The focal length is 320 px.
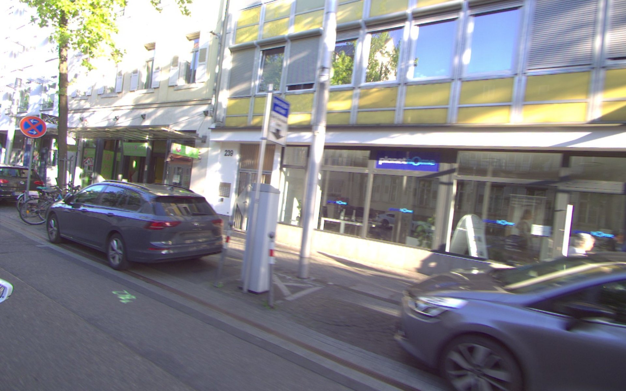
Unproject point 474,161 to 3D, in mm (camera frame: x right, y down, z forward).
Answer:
(4589, -1191, 9238)

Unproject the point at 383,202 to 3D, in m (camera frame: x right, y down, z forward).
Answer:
(3.14, -0.09, 14.72)

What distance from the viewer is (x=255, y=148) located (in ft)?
40.0

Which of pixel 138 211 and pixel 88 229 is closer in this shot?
pixel 138 211

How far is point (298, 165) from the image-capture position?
11327mm

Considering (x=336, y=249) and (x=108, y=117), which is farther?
(x=108, y=117)

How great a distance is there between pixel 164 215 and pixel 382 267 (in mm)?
5331

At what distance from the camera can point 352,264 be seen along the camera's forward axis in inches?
325

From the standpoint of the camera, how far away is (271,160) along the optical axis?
12988 mm

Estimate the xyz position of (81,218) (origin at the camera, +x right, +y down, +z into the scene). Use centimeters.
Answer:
(-445, 26, 615)

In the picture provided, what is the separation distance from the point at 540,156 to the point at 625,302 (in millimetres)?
5037

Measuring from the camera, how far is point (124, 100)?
15.4 m

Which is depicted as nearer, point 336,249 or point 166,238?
point 166,238

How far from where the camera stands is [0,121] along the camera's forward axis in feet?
79.6

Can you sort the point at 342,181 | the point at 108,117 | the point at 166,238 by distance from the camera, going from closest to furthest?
the point at 166,238 < the point at 342,181 < the point at 108,117

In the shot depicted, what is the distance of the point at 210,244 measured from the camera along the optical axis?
578cm

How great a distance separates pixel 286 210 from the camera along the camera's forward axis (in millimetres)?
11029

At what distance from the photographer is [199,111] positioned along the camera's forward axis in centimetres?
1245

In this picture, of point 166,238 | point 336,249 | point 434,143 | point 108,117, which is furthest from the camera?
point 108,117

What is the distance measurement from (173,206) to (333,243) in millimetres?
4886

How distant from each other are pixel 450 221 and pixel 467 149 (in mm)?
1692

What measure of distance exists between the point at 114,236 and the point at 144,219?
2.64 feet

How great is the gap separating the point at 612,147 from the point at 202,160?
11.6m
